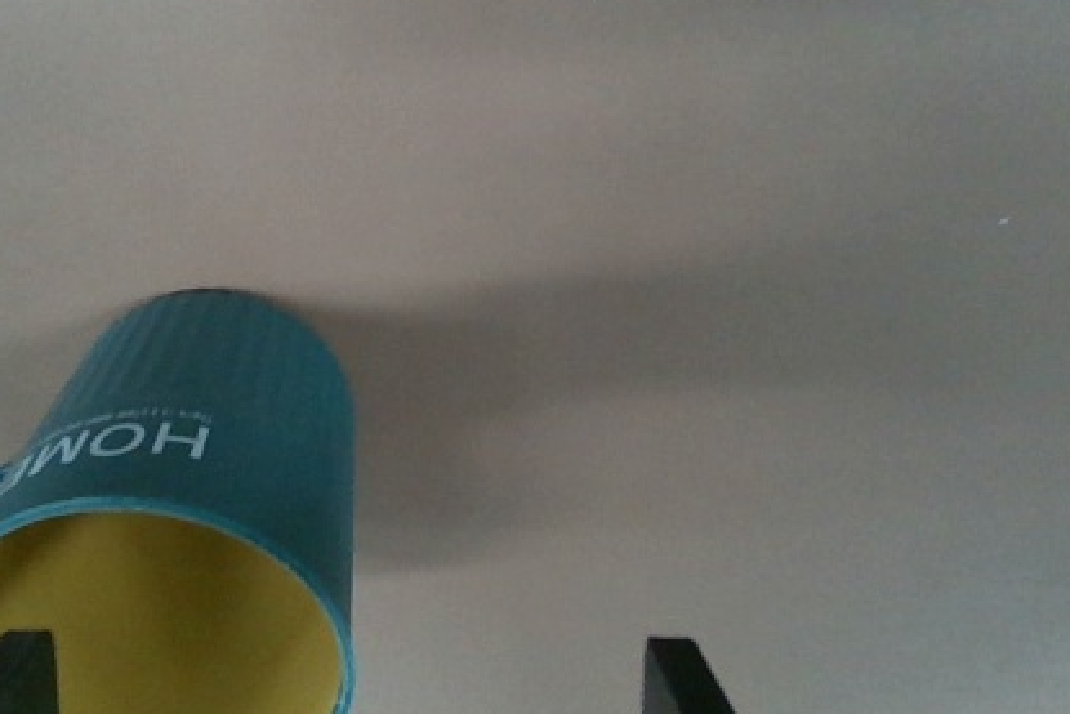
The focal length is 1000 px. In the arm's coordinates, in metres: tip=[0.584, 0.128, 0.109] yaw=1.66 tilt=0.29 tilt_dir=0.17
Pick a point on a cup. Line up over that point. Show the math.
Cup: pixel (210, 496)
Spot straight below the gripper: (372, 352)
Offset right in the picture ~ -0.028 m
Offset up in the picture ~ 0.015 m, ignoring height (the point only appears below the landing spot because of the viewpoint)
Picture right, in the arm's axes = (cos(yaw), sin(yaw)) = (cos(1.66), sin(1.66)) = (-0.089, 0.996)
Picture up, in the arm's axes = (-sin(yaw), cos(yaw)) = (-0.996, -0.089)
Move = offset right * picture right + offset up * picture up = -0.028 * (-0.089, 0.996) + 0.015 * (-0.996, -0.089) = (-0.012, -0.029) m
New position = tip + move = (0.584, 0.128) + (-0.012, -0.029) = (0.572, 0.099) m
Length of the move = sqrt((-0.012)**2 + (-0.029)**2) = 0.031 m
Lined up to begin with (within 0.02 m)? 0.031 >= 0.02, so no
